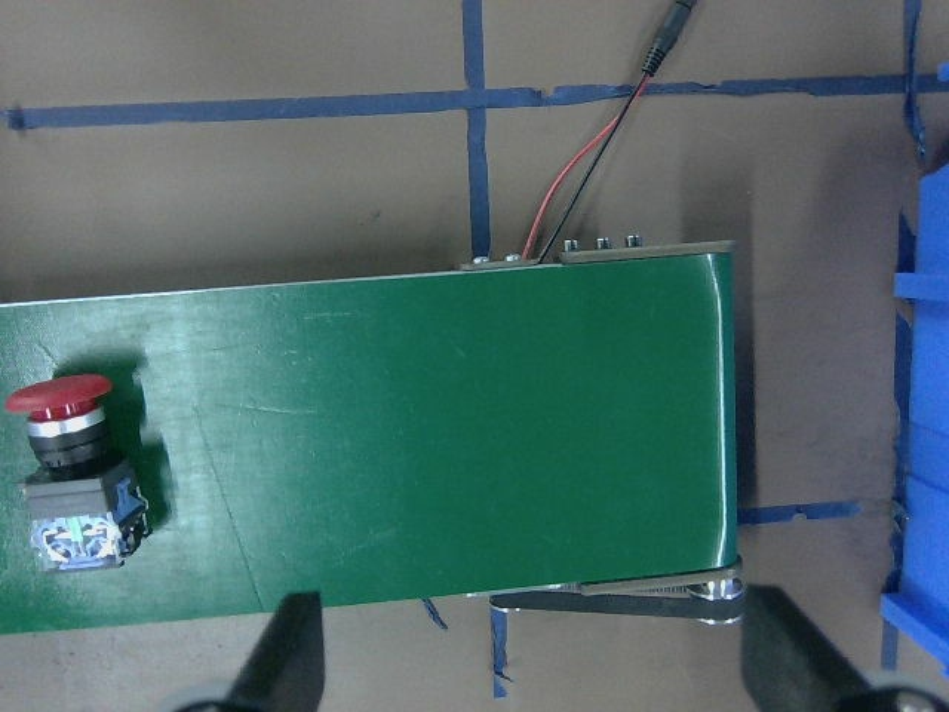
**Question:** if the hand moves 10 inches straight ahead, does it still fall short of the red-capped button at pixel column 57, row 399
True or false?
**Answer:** false

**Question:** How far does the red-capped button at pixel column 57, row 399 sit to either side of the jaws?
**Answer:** From here, 18.6 centimetres to the left.

